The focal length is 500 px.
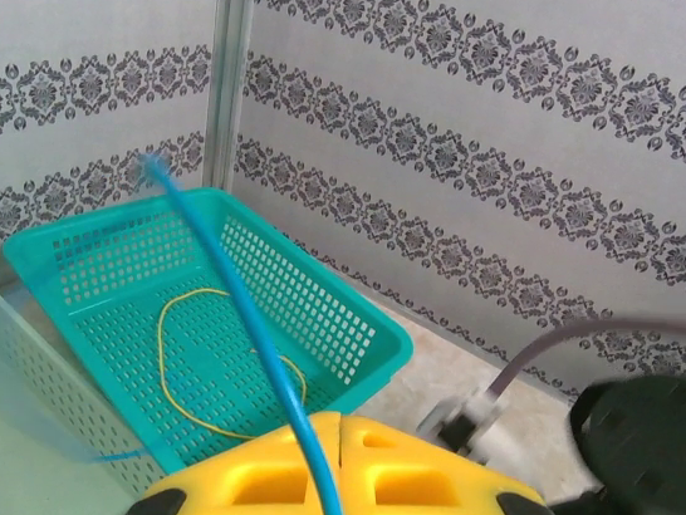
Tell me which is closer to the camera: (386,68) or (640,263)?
(640,263)

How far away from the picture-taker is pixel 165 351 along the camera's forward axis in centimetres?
53.7

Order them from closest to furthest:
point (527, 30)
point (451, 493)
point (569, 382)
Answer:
point (451, 493) < point (527, 30) < point (569, 382)

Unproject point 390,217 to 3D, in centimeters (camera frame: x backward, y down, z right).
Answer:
(-73.0, -5.8, 6.9)

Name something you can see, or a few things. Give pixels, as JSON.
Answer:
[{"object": "blue cable", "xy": [258, 330]}]

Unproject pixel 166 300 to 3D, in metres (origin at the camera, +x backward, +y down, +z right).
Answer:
(-0.598, 0.053, -0.215)

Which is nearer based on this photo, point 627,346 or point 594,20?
point 594,20

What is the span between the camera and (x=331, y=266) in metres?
0.815

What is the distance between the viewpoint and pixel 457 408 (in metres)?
0.283

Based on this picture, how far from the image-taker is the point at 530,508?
0.061m

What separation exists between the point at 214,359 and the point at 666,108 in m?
0.548

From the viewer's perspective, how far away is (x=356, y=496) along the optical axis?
0.208 feet

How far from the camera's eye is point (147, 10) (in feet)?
1.953

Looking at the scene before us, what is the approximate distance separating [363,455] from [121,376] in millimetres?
490

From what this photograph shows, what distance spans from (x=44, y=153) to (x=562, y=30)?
59.5 cm

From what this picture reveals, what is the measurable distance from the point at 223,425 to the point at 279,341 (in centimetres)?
13.1

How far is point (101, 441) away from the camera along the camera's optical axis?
0.404 m

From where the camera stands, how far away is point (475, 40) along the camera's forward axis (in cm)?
57.4
